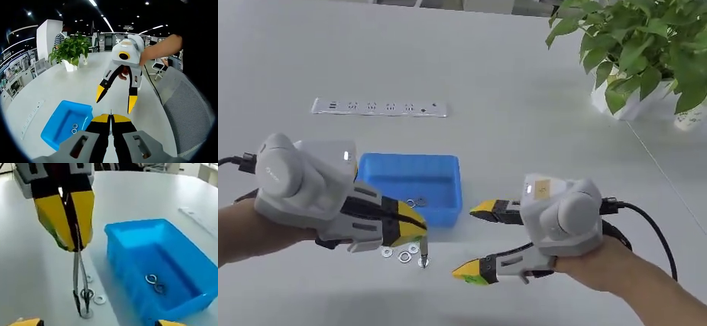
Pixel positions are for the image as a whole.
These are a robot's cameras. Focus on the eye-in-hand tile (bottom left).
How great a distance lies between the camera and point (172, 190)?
0.627 metres

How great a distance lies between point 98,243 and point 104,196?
0.787 ft

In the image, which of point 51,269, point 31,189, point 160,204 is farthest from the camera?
point 160,204

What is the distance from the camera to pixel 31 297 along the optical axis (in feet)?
0.653

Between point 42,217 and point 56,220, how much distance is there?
1.3cm

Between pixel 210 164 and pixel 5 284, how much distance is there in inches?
137.82

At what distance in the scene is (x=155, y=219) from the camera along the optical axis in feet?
0.953

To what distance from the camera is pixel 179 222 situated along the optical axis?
0.407m

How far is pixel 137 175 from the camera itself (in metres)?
0.771

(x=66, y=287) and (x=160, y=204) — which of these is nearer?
(x=66, y=287)

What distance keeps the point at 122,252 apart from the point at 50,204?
0.392ft

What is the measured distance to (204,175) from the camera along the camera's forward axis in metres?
2.604

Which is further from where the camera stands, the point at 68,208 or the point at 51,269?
the point at 51,269

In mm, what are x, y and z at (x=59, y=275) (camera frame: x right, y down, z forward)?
(-72, 45, 237)

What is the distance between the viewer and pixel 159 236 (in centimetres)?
30.6

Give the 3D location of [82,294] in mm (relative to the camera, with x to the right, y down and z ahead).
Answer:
(-35, 66, 214)

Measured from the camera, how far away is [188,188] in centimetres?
70.2
